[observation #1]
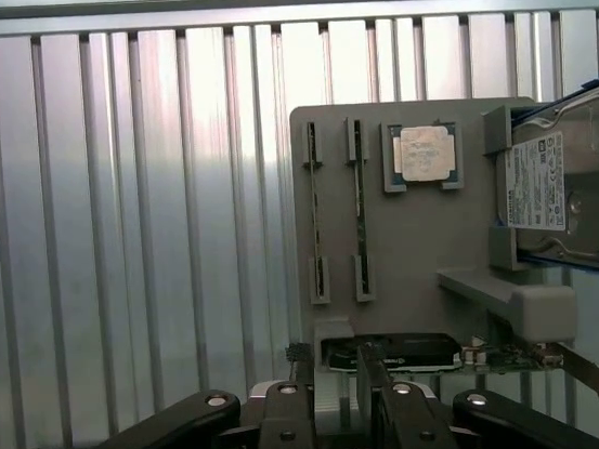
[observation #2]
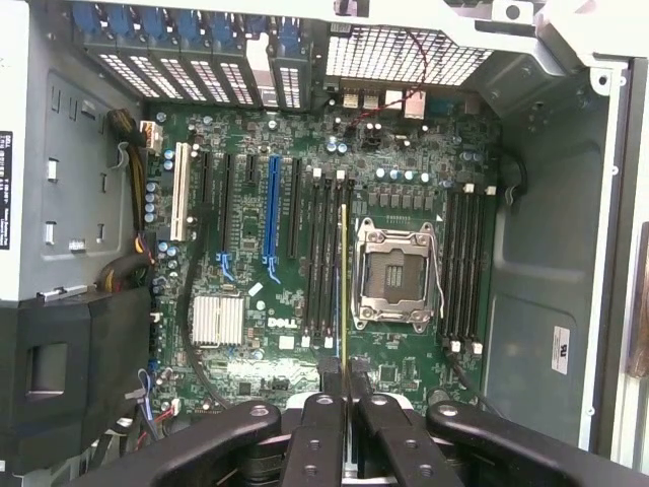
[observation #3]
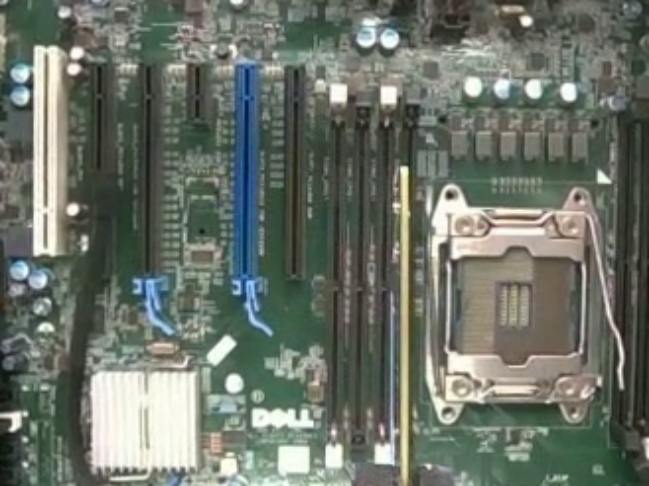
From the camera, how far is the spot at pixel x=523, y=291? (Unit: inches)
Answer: 13.1 in
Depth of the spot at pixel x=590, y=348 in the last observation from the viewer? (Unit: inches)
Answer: 13.1 in
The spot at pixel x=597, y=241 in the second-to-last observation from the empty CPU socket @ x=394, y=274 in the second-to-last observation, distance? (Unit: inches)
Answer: 6.7 in
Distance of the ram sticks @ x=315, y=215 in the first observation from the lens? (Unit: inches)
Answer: 13.6 in
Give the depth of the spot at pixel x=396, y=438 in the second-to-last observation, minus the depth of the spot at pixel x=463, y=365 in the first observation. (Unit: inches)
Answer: -7.9 in
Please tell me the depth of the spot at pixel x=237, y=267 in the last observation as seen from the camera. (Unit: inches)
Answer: 13.0 in
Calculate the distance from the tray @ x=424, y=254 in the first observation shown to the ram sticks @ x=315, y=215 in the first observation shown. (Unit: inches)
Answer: 3.8 in
